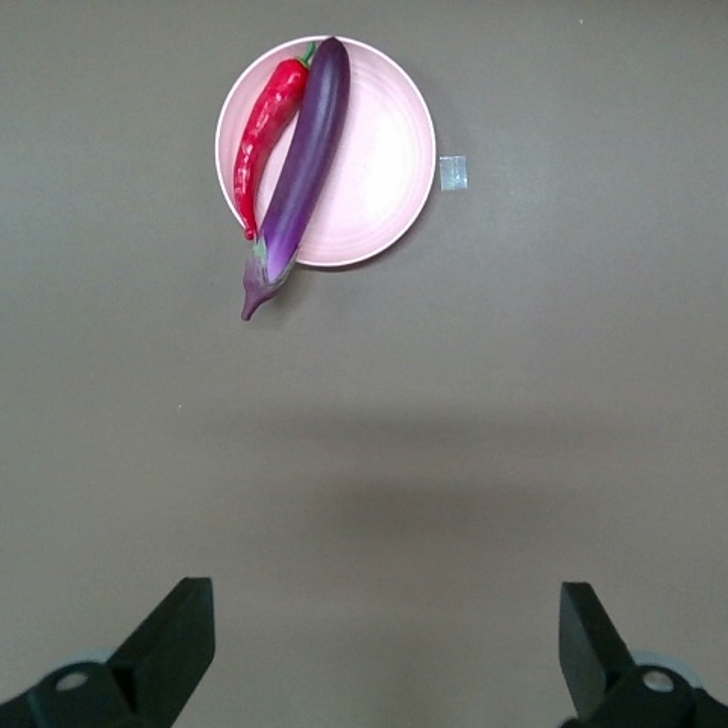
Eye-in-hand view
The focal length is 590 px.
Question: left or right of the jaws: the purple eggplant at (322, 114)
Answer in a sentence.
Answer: The side of the gripper that the purple eggplant at (322, 114) is on is the left.

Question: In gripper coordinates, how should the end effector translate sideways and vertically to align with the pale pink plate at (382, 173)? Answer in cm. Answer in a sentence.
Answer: The sideways and vertical offset from the gripper's axis to the pale pink plate at (382, 173) is 3 centimeters to the left and 21 centimeters up.

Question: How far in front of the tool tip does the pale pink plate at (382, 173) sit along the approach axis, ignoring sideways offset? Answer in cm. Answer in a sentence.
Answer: The gripper's remaining advance to be level with the pale pink plate at (382, 173) is 40 centimeters.

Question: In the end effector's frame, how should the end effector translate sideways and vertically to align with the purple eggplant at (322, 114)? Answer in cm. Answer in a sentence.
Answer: To line the gripper up with the purple eggplant at (322, 114) in its own frame, it should move 8 centimeters to the left and 25 centimeters up.

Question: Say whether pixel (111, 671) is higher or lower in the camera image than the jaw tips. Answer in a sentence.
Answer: Pixel (111, 671) is lower in the camera image.

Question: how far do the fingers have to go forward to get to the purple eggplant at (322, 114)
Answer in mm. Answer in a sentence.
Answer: Depth-wise, along the approach, the purple eggplant at (322, 114) lies in front of the fingers by 357 millimeters.

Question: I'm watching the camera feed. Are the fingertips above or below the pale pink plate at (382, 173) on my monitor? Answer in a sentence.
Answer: In the shot, the fingertips are below the pale pink plate at (382, 173).

